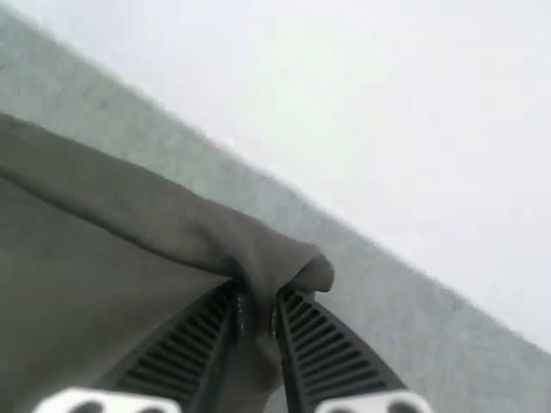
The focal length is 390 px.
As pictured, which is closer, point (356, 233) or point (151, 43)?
point (151, 43)

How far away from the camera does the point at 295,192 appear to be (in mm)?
355

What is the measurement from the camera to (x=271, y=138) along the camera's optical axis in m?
0.333

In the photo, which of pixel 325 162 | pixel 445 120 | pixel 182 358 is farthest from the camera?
pixel 325 162

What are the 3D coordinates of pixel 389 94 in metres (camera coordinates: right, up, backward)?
(0.075, 0.080, -0.276)

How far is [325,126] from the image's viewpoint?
12.24 inches

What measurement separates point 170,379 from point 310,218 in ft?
0.897

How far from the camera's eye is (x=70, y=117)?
0.275m

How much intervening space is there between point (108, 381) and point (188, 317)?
0.027 m

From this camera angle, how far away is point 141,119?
0.304m

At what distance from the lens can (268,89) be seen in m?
0.299

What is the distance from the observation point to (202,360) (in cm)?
8.9

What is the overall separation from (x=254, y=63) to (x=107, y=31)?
11.5 centimetres

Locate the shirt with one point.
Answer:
(113,258)

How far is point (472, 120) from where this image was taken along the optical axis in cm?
27.3

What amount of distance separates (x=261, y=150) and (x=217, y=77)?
0.235 feet

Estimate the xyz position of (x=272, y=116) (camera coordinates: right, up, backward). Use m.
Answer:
(-0.009, 0.074, -0.317)

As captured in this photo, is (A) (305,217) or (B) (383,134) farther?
(A) (305,217)
